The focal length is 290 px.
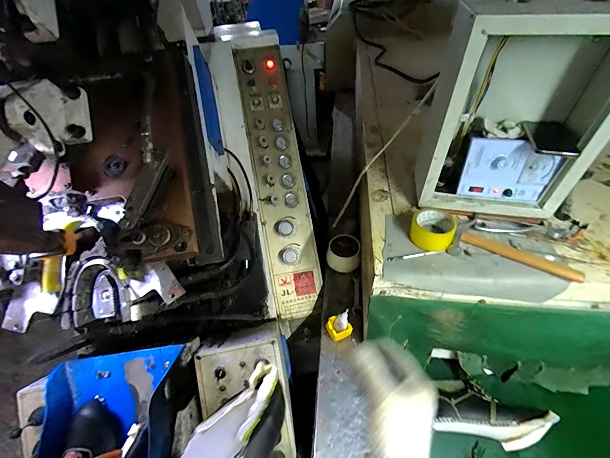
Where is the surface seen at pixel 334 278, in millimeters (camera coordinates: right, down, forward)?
(105, 175, 1042)

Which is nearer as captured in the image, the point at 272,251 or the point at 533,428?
the point at 533,428

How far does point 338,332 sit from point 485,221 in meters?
0.491

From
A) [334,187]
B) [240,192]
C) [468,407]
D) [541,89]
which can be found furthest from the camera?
[334,187]

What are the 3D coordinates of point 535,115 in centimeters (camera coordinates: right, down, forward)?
(53.2, -26.1, 67.7)

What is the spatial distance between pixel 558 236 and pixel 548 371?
371mm

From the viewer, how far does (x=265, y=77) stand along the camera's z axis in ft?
3.522

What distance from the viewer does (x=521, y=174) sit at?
0.660m

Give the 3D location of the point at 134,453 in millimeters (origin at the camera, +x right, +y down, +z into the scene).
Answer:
(-351, 462, 604)

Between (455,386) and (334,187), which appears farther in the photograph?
(334,187)

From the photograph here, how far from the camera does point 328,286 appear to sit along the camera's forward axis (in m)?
1.034

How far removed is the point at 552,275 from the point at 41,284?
3.286 ft

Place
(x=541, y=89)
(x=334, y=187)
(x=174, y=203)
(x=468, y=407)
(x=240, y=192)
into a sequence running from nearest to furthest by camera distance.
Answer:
(x=174, y=203)
(x=541, y=89)
(x=468, y=407)
(x=240, y=192)
(x=334, y=187)

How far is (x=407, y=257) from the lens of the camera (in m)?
0.649

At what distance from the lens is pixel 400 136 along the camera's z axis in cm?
91.0

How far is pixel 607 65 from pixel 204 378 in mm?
1131

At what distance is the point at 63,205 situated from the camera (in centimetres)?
55.3

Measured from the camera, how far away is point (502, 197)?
0.699m

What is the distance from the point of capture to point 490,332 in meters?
0.701

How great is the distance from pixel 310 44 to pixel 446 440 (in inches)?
93.10

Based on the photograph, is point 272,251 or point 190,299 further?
point 272,251

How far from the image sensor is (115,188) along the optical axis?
1.830ft

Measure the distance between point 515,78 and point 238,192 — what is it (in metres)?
0.797
